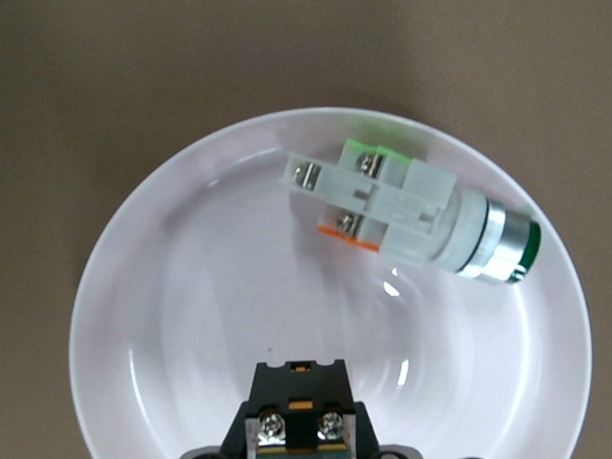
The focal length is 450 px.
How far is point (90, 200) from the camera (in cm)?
16.8
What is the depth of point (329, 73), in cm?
16.0
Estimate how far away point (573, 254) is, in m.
0.169
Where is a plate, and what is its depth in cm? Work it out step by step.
Position in the image: (211, 278)
Endpoints: (80, 284), (586, 310)
Size in the image = sqrt((586 - 80)^2 + (310 - 284)^2) = 507 px
Physical size: about 17.6 cm
Distance from the camera = focal length * physical size / size in the image = 450 * 17.6 / 507 = 15.6 cm
